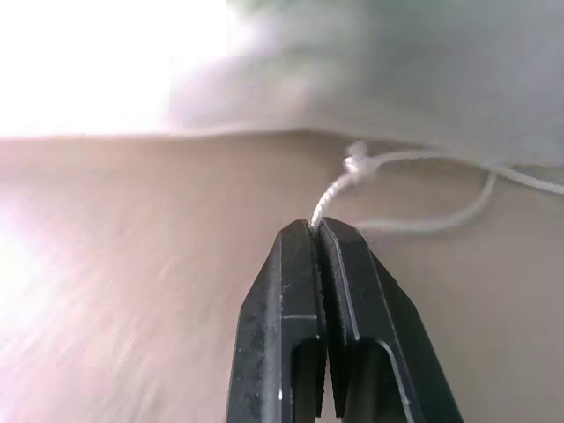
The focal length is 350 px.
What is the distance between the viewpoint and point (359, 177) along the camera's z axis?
0.111 m

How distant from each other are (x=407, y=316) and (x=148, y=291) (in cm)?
6.8

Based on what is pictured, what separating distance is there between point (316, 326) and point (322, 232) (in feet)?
0.104

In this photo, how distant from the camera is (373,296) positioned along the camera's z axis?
0.064 m

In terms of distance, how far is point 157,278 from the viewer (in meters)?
0.098

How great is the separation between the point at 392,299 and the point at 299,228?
28 mm

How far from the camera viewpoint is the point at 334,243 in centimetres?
7.7

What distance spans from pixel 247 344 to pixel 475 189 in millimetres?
104

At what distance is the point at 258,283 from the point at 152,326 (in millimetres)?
39

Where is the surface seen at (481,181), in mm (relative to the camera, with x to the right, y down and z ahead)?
(73, -12, 127)

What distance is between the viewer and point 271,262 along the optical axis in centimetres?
7.5

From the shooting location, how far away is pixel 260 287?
0.070m

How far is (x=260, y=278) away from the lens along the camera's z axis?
7.2 cm

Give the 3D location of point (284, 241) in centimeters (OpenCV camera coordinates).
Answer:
(0.0, 0.6, 7.9)

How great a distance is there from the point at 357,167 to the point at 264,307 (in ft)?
0.209

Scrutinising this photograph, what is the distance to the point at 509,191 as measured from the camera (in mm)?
127

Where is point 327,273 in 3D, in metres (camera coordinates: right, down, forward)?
(0.009, 0.012, 0.073)

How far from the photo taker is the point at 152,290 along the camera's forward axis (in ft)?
0.316
